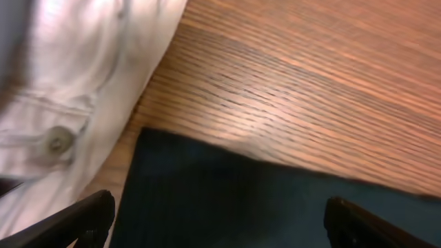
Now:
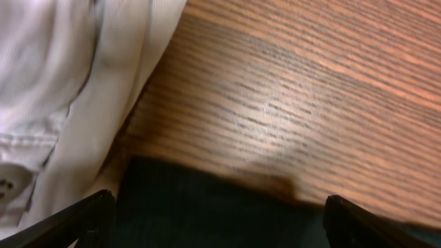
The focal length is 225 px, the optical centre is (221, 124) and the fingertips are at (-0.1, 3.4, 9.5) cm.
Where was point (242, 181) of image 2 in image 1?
[224, 146]
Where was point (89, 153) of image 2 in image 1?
[115, 121]
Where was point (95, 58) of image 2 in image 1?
[120, 54]
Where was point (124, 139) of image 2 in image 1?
[136, 116]
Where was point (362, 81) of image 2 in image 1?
[313, 72]
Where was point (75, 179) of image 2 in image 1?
[104, 141]
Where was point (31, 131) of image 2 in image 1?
[77, 104]
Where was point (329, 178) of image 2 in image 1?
[289, 144]
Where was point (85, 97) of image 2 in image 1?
[112, 83]
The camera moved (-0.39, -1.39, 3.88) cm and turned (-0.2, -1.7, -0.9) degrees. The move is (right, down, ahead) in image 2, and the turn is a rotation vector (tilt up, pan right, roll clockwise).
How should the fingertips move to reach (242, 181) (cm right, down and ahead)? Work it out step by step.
Match in image 1: (224, 146)
Lens distortion: small
Without the rotation = (224, 146) rotated by (0.2, 1.7, 0.9) degrees = (230, 145)
Shift in y = 145 - 181 = -36 px
Pixels from centre = 145 - 124 = 21 px
Depth = (focal length * move down - pixels from centre * move ahead) / shift = (225 * (-1.39) - 21 * 3.88) / (-36) = (-312.75 - 81.48) / (-36) = -394.23 / (-36) = 11.0 cm
Right of the camera = (x - centre x) * depth / focal length = (242 - 221) * 11.0 / 225 = 1.0 cm
Down from the camera = (y - centre y) * depth / focal length = (181 - 124) * 11.0 / 225 = 2.8 cm
From the fingertips = (right, down, depth) - fingertips = (1.0, 2.8, 11.0) - (-0.1, 3.4, 9.5) = (1.1, -0.6, 1.5) cm
If I closed now, would that point be between the fingertips? no
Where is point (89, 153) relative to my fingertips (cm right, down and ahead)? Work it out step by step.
Match in image 1: (115, 121)
Lens distortion: small
Without the rotation = (115, 121) rotated by (0.2, 1.7, 0.9) degrees = (123, 119)
Shift in x = 123 - 89 = 34 px
Pixels from centre = 123 - 221 = -98 px
Depth = (focal length * move right - pixels from centre * move ahead) / shift = (225 * (-0.39) - (-98) * 3.88) / 34 = (-87.75 - (-380.24)) / 34 = 292.49 / 34 = 8.6 cm
Right of the camera = (x - centre x) * depth / focal length = (89 - 221) * 8.6 / 225 = -5.0 cm
Down from the camera = (y - centre y) * depth / focal length = (153 - 124) * 8.6 / 225 = 1.1 cm
From the fingertips = (right, down, depth) - fingertips = (-5.0, 1.1, 8.6) - (-0.1, 3.4, 9.5) = (-4.9, -2.3, -0.9) cm
If I closed now, would that point be between the fingertips? no
